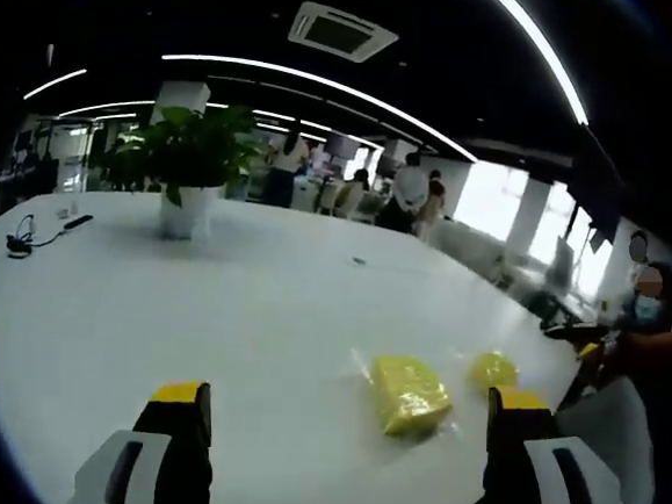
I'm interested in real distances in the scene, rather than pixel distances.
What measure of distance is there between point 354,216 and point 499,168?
3480mm

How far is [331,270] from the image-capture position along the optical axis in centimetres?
57.0

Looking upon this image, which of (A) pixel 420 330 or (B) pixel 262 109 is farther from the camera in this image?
(B) pixel 262 109

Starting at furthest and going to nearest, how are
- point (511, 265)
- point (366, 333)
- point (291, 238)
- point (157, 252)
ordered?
point (511, 265) > point (291, 238) > point (157, 252) > point (366, 333)

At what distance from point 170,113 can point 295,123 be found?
8.044 ft

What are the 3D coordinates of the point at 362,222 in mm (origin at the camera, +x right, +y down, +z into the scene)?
(313, -350, 2888)

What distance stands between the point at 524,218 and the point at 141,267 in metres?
4.83

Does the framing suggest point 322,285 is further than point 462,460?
Yes

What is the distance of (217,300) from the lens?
1.102 feet

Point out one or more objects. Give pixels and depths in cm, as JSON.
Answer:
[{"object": "potted plant", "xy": [190, 162], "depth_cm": 41.9}]

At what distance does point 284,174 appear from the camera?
100.17 inches

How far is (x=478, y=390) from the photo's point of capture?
279mm

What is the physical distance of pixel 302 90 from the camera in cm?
403.9

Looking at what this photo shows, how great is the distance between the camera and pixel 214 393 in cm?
19.1

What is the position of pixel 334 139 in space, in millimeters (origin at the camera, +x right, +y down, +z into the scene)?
(-30, -1489, 3034)

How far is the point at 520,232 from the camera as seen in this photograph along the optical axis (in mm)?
3453

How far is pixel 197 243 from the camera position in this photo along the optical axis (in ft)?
1.63

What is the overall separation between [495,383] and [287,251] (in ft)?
1.71
